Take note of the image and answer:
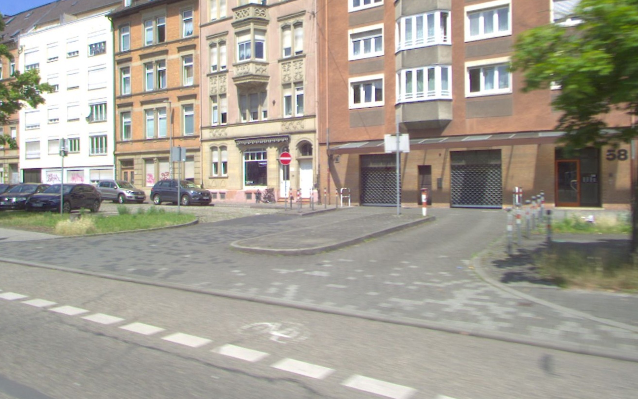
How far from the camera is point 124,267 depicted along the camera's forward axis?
927 cm

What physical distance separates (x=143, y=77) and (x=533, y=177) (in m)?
28.8

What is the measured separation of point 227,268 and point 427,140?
18445 mm

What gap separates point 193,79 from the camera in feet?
115

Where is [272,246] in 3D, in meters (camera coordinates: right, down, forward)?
(-1.07, 1.04, 11.04)

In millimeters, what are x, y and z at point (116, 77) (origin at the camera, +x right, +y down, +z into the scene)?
(-16677, -9711, 38269)

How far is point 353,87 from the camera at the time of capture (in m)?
27.6

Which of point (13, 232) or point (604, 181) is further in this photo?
point (604, 181)

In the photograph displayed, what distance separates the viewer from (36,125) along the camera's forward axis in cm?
4390

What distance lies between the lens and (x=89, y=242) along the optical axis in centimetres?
1285

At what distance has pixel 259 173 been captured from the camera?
38502 mm

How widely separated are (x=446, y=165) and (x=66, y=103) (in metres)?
34.2

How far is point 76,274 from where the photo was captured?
866 centimetres

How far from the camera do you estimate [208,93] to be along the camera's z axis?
33.8 metres

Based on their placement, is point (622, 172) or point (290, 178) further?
point (290, 178)

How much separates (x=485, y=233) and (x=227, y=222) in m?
9.77

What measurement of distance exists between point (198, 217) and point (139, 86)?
65.5 ft

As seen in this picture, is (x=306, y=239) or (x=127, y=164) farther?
(x=127, y=164)

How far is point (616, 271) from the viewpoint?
292 inches

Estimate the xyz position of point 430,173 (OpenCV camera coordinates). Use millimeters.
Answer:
(5890, -1349, 25881)

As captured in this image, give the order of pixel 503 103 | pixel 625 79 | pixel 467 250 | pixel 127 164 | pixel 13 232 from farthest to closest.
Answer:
pixel 127 164
pixel 503 103
pixel 13 232
pixel 467 250
pixel 625 79

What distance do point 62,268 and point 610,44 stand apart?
9760 mm

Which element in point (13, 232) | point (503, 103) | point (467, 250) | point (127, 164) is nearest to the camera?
point (467, 250)
